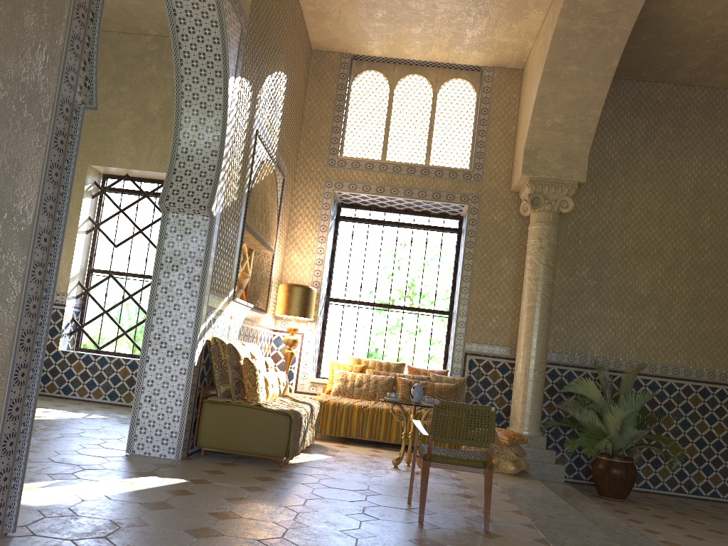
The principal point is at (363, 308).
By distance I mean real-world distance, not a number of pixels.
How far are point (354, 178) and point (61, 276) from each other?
6.51 meters

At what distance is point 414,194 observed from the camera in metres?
13.1

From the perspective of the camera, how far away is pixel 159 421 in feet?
25.8

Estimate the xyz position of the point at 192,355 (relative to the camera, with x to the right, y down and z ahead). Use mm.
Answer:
(-2157, 599, 7908)

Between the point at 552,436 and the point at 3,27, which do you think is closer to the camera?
the point at 3,27

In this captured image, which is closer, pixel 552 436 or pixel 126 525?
pixel 126 525

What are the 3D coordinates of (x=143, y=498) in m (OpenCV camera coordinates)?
(-2.03, 1.75, 5.79)

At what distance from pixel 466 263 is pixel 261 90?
5.41 meters

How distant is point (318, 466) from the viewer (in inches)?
342

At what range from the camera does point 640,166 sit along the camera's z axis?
42.3ft

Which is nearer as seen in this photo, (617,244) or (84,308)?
(617,244)

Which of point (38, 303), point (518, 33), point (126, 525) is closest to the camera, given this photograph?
point (38, 303)

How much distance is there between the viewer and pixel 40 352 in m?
4.48

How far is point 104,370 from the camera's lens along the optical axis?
1306 centimetres

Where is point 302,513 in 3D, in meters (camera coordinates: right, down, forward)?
(-0.58, 1.95, 5.96)

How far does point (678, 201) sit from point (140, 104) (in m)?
11.5

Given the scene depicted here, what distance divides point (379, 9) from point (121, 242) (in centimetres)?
720

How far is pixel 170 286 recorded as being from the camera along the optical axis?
8.03 meters

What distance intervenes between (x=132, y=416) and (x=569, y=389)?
7.63 m

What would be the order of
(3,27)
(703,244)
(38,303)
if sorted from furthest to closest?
(703,244), (38,303), (3,27)

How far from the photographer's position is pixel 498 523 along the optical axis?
257 inches

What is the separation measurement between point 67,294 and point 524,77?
34.5 ft

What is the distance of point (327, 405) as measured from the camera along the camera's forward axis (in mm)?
11454
